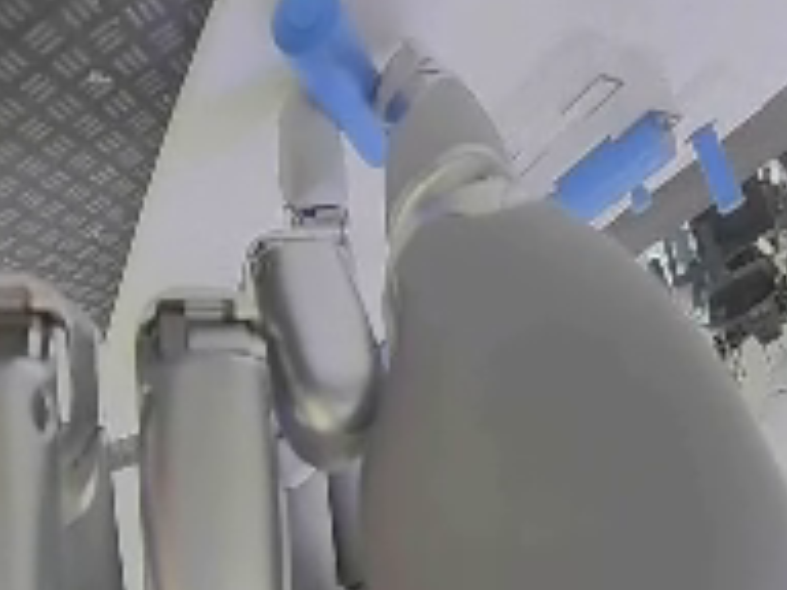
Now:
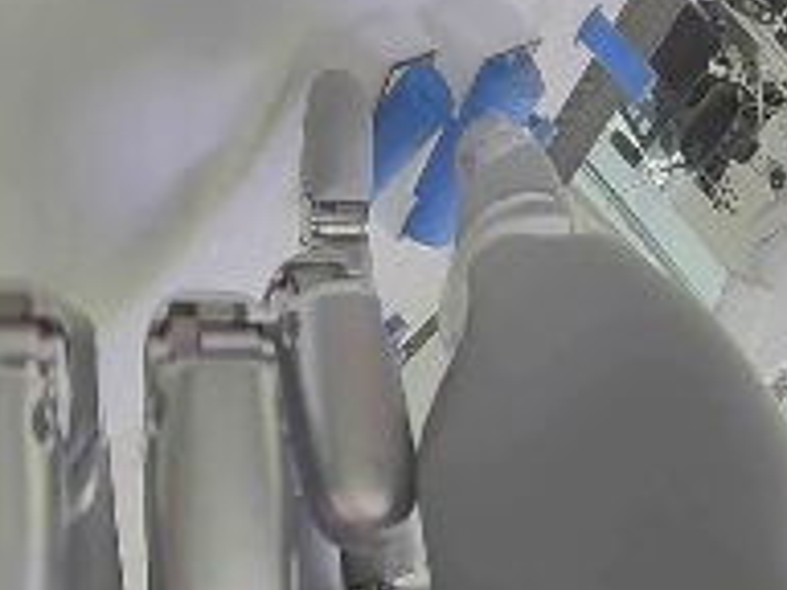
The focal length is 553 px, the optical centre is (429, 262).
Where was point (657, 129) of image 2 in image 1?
[692, 275]
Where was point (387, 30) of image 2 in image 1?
[601, 48]
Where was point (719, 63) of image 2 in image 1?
[768, 241]
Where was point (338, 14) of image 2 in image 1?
[586, 17]
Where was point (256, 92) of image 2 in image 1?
[522, 35]
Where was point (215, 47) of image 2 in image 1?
out of view
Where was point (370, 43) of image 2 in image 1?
[589, 50]
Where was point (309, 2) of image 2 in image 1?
out of view
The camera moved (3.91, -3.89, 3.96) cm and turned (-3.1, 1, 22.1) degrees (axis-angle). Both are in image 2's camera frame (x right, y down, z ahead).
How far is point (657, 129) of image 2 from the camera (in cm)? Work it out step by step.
In image 1: (692, 275)
Lens distortion: too large to triangulate
Depth by eye ≈ 184.5 cm
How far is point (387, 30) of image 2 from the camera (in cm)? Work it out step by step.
In image 1: (601, 48)
Lens distortion: too large to triangulate
Depth by eye ≈ 14.0 cm
